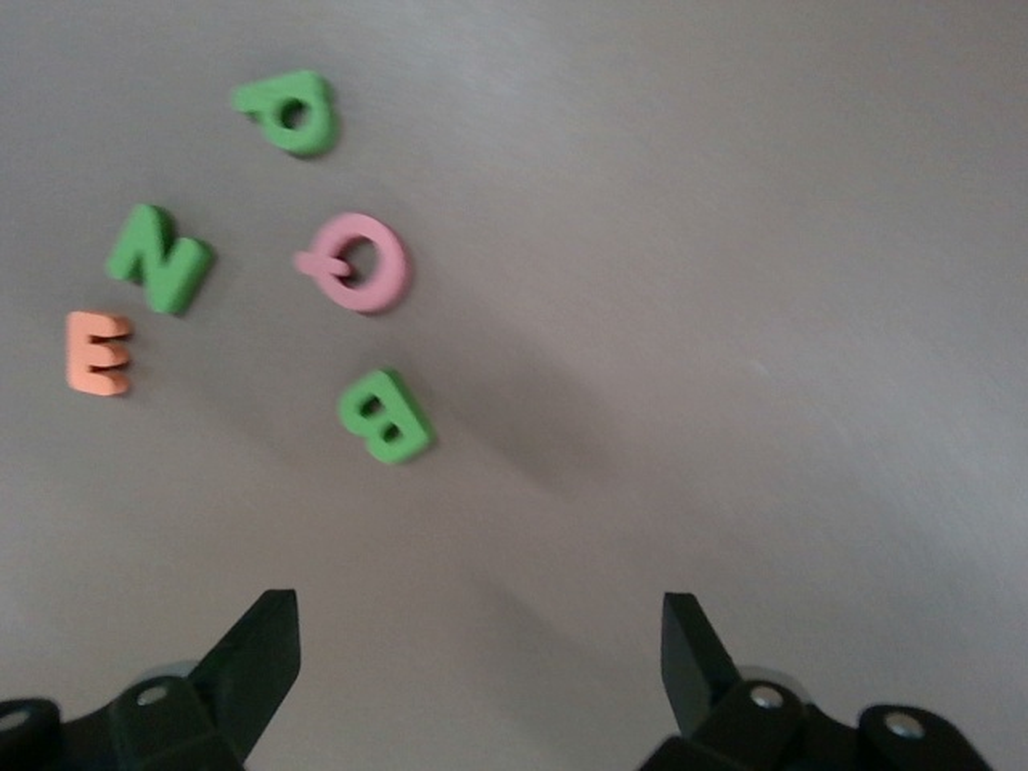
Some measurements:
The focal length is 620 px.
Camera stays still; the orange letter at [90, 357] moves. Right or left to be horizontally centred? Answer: right
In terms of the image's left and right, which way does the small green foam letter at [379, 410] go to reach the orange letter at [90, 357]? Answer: left
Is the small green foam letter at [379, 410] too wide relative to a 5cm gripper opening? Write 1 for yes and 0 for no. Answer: 0
